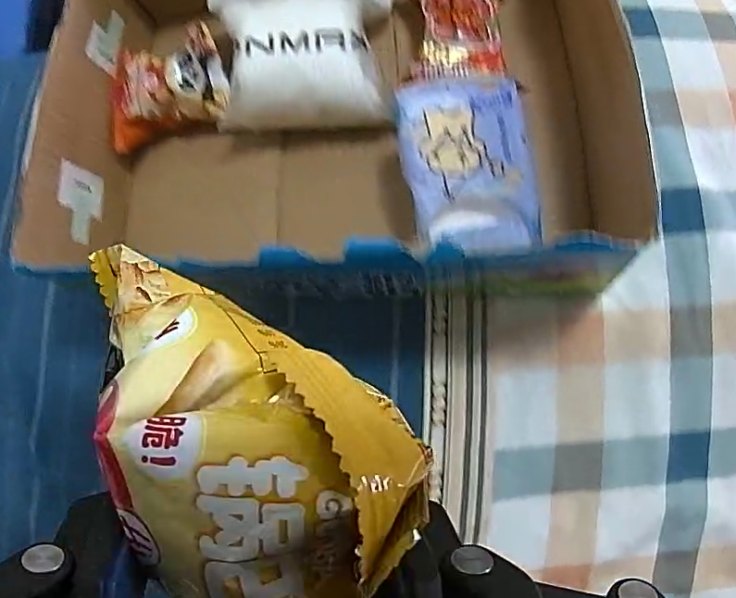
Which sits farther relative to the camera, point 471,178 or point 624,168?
point 471,178

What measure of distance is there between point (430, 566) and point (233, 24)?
350 mm

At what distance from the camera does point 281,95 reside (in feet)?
1.097

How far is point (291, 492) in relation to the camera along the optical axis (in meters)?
0.073

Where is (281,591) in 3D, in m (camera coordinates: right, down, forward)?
(-0.011, 0.044, 0.078)

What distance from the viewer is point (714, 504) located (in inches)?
11.25

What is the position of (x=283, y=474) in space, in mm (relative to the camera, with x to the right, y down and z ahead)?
(-11, 24, 74)

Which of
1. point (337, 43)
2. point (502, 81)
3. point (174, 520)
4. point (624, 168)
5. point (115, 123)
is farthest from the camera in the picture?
point (115, 123)

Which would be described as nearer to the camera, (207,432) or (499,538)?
(207,432)

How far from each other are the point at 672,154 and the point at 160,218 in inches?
13.97

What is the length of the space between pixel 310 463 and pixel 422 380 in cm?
26.6

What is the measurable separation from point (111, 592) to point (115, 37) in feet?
1.369

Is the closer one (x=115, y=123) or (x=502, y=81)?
(x=502, y=81)

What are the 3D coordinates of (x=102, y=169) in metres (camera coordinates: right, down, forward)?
(-0.184, -0.093, 0.363)

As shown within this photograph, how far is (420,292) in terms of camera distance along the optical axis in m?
0.344

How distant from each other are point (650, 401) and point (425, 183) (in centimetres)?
18.3

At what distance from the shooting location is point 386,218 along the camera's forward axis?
1.167ft

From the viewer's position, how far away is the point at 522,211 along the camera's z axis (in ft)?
0.978

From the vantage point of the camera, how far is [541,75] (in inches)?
13.73

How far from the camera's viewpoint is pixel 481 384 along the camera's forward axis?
1.081 feet

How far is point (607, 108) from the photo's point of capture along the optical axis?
0.917 ft

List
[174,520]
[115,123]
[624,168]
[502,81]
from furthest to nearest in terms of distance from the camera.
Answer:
[115,123]
[502,81]
[624,168]
[174,520]

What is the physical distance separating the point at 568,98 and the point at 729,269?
0.149 meters
